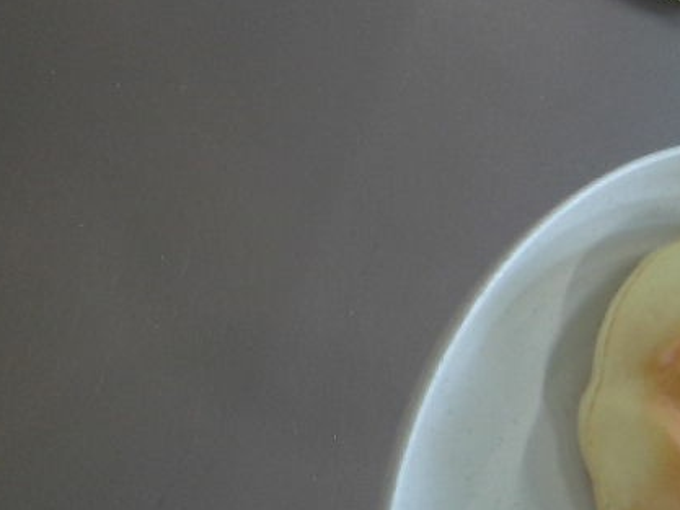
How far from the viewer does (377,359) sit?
336 millimetres

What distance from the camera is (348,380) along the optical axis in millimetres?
332

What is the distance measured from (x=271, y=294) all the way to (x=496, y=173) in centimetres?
12.0

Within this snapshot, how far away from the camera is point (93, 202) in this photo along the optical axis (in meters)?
0.302

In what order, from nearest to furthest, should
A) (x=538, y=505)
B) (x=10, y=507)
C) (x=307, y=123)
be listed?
1. (x=538, y=505)
2. (x=10, y=507)
3. (x=307, y=123)

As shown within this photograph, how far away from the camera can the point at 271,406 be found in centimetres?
32.2

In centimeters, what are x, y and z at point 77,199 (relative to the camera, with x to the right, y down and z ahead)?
(-10.5, -2.2, 30.0)

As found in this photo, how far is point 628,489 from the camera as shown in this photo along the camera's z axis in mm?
177

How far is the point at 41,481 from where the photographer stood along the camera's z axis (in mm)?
295

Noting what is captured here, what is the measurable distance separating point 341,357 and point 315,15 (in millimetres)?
151

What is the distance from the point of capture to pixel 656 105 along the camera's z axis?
1.249ft

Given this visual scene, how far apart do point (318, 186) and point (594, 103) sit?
5.77 inches

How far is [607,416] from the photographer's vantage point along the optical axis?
0.584ft

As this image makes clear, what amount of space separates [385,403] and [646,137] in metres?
0.186

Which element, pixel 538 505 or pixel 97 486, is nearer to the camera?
pixel 538 505

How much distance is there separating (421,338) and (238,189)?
0.342ft

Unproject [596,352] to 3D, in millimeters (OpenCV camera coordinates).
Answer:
(61, 23, 185)

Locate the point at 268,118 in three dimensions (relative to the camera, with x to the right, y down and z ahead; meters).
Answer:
(-0.031, -0.059, 0.323)

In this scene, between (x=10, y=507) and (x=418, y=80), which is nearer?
(x=10, y=507)

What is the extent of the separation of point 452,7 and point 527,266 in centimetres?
20.5

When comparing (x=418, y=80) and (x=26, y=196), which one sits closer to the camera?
(x=26, y=196)

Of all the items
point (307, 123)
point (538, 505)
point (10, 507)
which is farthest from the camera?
point (307, 123)

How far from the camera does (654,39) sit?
1.251 feet
